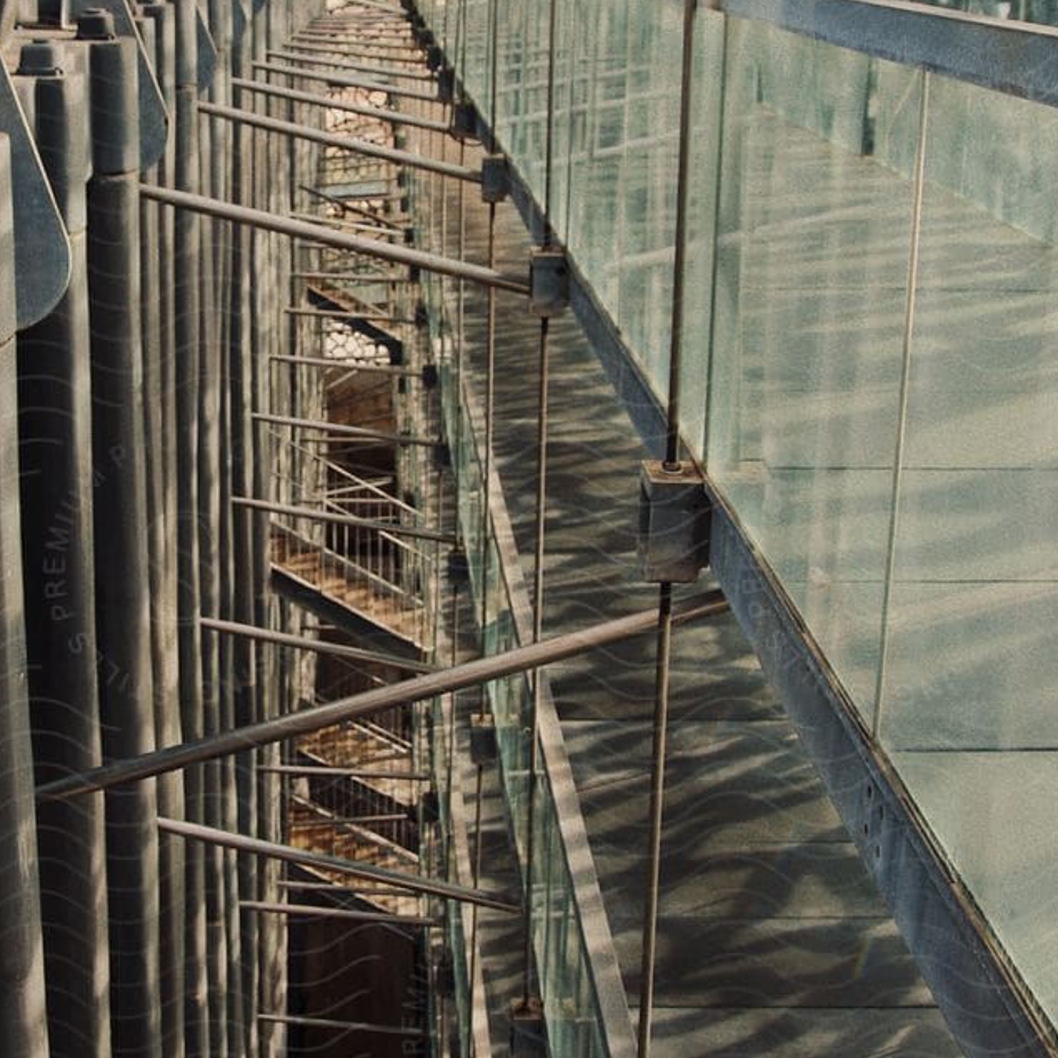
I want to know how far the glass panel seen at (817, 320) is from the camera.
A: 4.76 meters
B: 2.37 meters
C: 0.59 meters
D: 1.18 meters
A
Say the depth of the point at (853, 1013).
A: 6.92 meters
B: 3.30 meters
A
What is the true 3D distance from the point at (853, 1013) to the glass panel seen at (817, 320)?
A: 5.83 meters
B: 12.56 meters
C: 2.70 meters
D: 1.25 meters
C
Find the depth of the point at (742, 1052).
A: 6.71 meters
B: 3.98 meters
A
